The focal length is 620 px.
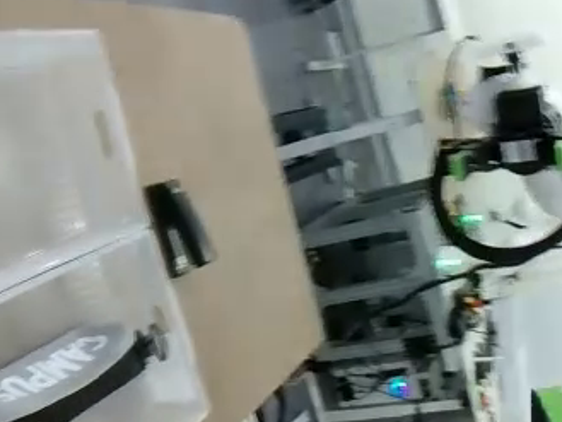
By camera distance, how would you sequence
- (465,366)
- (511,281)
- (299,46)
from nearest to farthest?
1. (465,366)
2. (511,281)
3. (299,46)

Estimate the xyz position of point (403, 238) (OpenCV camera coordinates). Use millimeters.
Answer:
(522, 114, 2605)

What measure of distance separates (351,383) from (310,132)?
3.984 ft

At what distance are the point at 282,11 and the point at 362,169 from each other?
3.806 ft

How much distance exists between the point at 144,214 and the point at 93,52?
17.7cm

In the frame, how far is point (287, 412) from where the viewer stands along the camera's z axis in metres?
2.678

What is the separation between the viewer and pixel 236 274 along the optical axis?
904 millimetres

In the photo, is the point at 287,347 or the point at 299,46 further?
the point at 299,46

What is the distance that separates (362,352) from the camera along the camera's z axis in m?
2.764

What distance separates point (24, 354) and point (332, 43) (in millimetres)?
3787

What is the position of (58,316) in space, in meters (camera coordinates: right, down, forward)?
(-0.224, 0.102, 0.591)

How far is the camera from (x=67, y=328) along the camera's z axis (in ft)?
1.964

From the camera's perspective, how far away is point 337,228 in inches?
98.08

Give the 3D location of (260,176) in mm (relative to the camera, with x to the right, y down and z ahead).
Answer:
(-34, -57, 1025)

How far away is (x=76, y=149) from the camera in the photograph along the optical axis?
2.108ft

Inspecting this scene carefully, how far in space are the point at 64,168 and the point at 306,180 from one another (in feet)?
8.759

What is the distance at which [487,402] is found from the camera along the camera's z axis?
2.492m

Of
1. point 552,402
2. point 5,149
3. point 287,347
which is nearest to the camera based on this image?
point 552,402

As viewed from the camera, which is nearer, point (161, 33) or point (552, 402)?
point (552, 402)

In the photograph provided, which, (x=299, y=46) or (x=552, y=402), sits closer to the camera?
(x=552, y=402)

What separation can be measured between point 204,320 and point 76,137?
30.4 centimetres

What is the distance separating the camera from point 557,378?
239.5cm

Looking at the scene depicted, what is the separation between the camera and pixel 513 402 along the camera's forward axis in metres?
2.456
